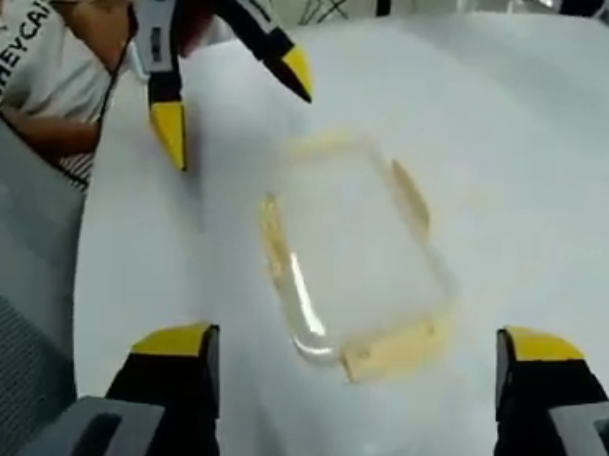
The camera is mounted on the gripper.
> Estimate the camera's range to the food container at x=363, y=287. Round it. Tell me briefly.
I'd say 0.21 meters.
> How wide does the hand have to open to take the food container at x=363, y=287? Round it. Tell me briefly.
0.11 meters
